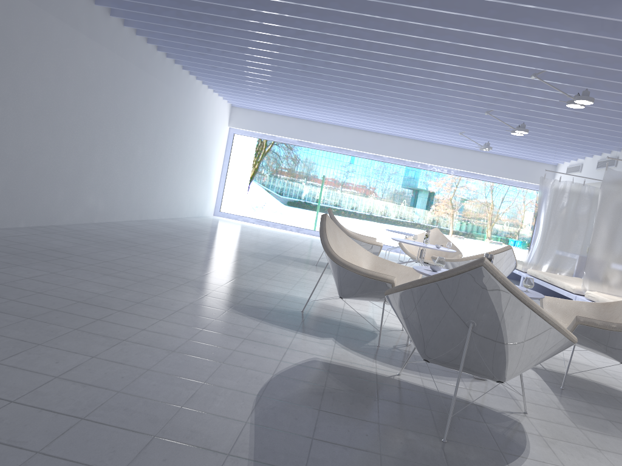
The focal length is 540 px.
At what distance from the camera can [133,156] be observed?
24.8ft

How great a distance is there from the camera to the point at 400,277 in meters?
4.08

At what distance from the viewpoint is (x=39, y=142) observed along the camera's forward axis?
540cm

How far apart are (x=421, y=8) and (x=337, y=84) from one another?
3580 millimetres

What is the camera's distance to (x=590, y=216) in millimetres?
8425

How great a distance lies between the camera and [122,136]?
710cm

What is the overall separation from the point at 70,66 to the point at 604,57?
5.18 m

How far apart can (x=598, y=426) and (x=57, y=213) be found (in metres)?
5.49

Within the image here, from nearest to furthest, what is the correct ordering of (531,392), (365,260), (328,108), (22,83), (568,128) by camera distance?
(531,392) → (365,260) → (22,83) → (568,128) → (328,108)

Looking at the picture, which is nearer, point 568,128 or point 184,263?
point 184,263

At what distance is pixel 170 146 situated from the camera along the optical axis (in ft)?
28.9

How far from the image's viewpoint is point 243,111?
1179 centimetres

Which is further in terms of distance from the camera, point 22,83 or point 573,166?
point 573,166

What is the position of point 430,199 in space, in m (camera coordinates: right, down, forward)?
(2.94, -0.83, 13.21)

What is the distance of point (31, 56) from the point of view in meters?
5.03

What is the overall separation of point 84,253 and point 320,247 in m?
5.21

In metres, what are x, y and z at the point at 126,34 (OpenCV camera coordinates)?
(-2.29, -2.46, 6.67)

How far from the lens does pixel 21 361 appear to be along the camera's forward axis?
2.13 metres

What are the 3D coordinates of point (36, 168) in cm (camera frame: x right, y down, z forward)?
(-277, -65, 544)

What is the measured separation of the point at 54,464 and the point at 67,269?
266 cm

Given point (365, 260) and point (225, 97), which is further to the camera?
point (225, 97)

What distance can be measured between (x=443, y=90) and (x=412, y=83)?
1.35 feet

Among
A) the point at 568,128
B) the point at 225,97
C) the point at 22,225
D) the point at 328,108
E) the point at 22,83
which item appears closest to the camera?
the point at 22,83
